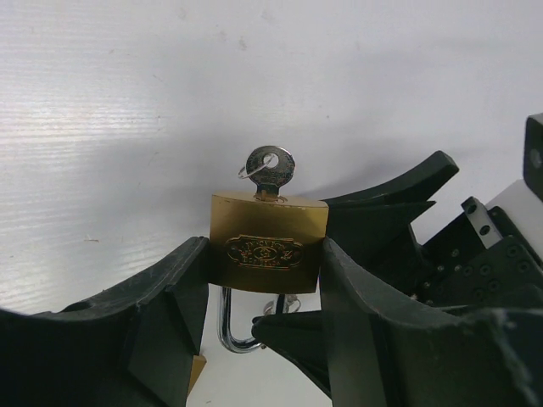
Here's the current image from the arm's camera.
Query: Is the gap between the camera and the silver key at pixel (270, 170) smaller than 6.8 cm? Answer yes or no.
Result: No
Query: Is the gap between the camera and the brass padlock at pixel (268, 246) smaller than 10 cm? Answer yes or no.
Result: No
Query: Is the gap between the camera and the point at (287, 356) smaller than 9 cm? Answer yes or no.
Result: No
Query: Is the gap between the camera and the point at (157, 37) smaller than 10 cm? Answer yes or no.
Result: No
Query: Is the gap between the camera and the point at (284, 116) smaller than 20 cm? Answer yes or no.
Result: No
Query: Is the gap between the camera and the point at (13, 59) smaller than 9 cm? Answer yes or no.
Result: No
